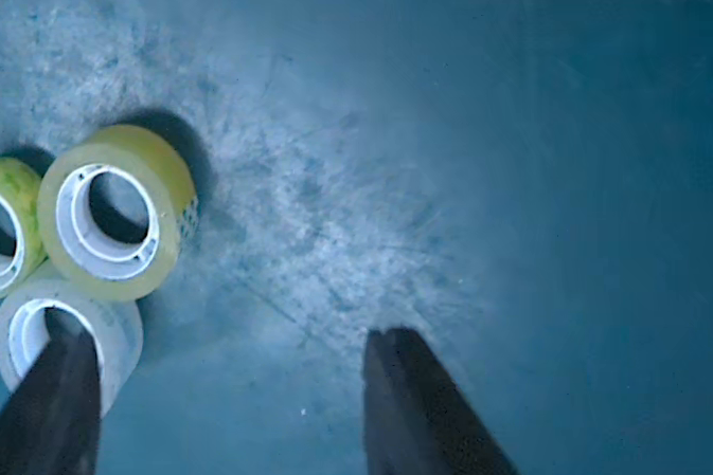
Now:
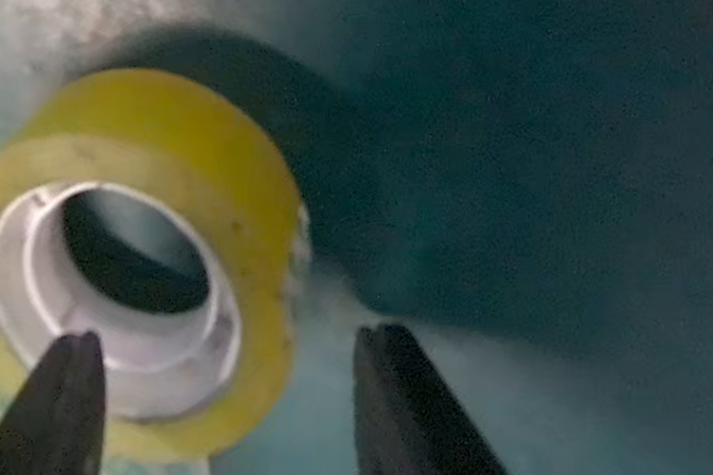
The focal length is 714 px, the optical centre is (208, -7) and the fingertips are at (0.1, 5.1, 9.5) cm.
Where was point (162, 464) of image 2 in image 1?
[114, 303]
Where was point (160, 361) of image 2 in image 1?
[122, 256]
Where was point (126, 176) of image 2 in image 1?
[122, 166]
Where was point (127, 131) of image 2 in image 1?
[125, 146]
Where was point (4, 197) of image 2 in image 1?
[68, 171]
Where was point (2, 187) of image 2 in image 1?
[68, 167]
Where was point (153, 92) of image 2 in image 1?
[138, 133]
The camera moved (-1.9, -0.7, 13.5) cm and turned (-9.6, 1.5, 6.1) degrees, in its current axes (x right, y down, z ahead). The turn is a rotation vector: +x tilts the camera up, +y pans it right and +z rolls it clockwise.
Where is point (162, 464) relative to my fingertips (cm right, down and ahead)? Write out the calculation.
Match in image 1: (114, 303)
Lens distortion: small
With the camera's turn undone = (114, 303) rotated by (9.6, -1.5, -6.1) degrees = (126, 179)
Shift in y = 179 - 464 = -285 px
Pixels from centre = 179 - (-7) = 186 px
Depth = (focal length * move down - pixels from centre * move ahead) / shift = (714 * (-0.7) - 186 * 13.5) / (-285) = (-499.8 - 2511) / (-285) = -3010.8 / (-285) = 10.6 cm
Right of the camera: about -0.7 cm
Down from the camera: about 6.6 cm
Offset = (right, down, depth) - fingertips = (-0.7, 6.6, 10.6) - (0.1, 5.1, 9.5) = (-0.8, 1.5, 1.1) cm
Between the fingers? no
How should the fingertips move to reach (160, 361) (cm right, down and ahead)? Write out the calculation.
Match in image 1: (122, 256)
Lens distortion: small
With the camera's turn undone = (122, 256) rotated by (9.6, -1.5, -6.1) degrees = (128, 136)
Shift in y = 136 - 361 = -225 px
Pixels from centre = 136 - (-7) = 143 px
Depth = (focal length * move down - pixels from centre * move ahead) / shift = (714 * (-0.7) - 143 * 13.5) / (-225) = (-499.8 - 1930.5) / (-225) = -2430.3 / (-225) = 10.8 cm
Right of the camera: about -0.7 cm
Down from the camera: about 5.2 cm
Offset = (right, down, depth) - fingertips = (-0.7, 5.2, 10.8) - (0.1, 5.1, 9.5) = (-0.8, 0.1, 1.3) cm
Between the fingers? maybe
